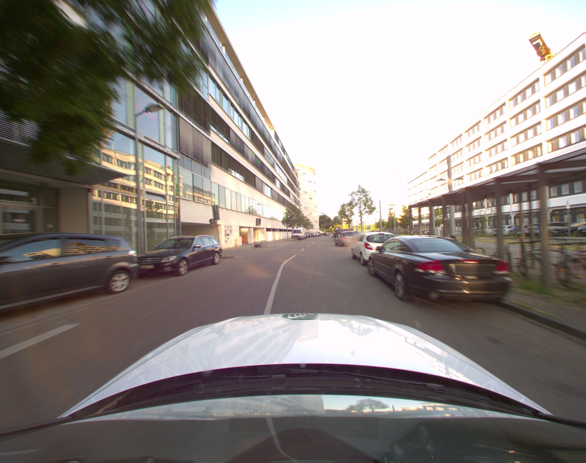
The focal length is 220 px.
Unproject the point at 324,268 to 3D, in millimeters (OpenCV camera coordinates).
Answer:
(1193, 1599, 9414)

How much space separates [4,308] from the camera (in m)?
3.80

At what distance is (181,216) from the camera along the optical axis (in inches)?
625

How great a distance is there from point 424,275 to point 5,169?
12351 mm

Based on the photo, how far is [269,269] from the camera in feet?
30.7

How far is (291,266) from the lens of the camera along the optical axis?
9.85m

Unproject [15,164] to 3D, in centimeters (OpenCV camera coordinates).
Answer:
(-885, -203, 688)

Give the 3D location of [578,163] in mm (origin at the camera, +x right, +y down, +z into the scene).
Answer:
(5935, -1383, 4617)

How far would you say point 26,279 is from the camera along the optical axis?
4.05 metres

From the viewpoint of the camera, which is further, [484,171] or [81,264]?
[484,171]

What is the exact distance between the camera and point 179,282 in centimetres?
717

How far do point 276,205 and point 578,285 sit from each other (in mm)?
42119

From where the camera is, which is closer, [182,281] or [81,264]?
[81,264]

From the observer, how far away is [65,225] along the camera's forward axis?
9.88 metres

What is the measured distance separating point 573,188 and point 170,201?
46.5 m

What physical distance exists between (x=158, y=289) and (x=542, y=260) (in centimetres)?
1004

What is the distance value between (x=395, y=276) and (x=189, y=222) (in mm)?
15765

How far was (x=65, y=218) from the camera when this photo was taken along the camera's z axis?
9901mm

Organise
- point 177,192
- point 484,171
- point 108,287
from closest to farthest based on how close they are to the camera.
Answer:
point 108,287 < point 177,192 < point 484,171

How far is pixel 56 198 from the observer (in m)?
9.97

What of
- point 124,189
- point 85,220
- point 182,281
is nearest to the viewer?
point 182,281

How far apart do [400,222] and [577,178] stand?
5914 cm

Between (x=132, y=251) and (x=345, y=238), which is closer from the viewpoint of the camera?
(x=132, y=251)
